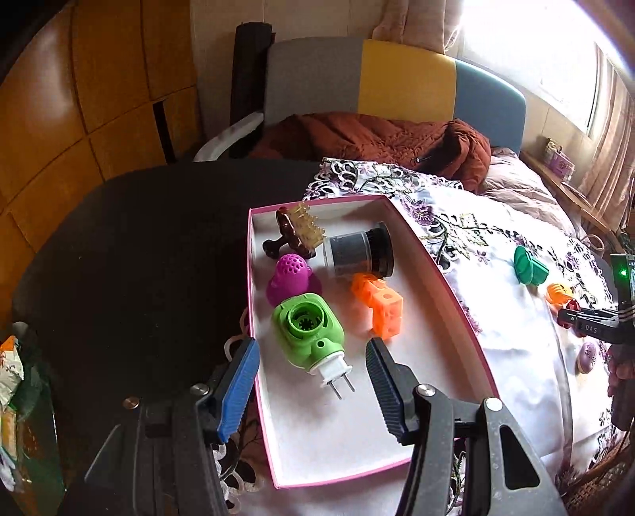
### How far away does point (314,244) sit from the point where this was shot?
Seen from the camera, point (314,244) lies at a depth of 248 mm.

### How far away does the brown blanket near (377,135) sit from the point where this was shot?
Seen from the camera, the brown blanket near (377,135) lies at a depth of 655 mm.

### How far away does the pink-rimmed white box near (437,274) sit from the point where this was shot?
Seen from the camera, the pink-rimmed white box near (437,274) lies at a depth of 232 mm.

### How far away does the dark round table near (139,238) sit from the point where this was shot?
Seen from the camera, the dark round table near (139,238) lies at a depth of 317 mm.

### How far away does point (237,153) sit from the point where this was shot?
Seen from the camera, point (237,153) lies at a depth of 801 mm.

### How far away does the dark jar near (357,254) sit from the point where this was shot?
Seen from the camera, the dark jar near (357,254) lies at a depth of 231 mm.

